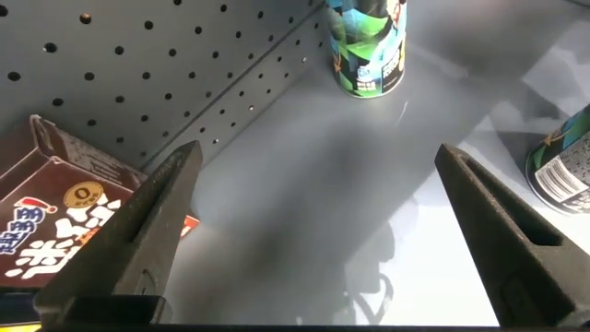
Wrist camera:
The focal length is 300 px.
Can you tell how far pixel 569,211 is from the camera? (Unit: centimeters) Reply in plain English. Pixel 569,211 appears at a camera distance of 20.5 cm.
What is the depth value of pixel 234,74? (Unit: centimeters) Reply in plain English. The depth of pixel 234,74 is 26.5 cm.
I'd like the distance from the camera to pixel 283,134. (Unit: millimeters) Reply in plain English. The distance between the lens and pixel 283,134 is 293 mm.
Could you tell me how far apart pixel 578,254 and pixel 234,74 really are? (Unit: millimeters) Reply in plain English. Measured point to point, pixel 578,254 and pixel 234,74 are 251 mm apart.
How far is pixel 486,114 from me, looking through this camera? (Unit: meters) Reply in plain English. From where the picture was taken, pixel 486,114 is about 0.252 m away.
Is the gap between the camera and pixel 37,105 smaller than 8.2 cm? Nope
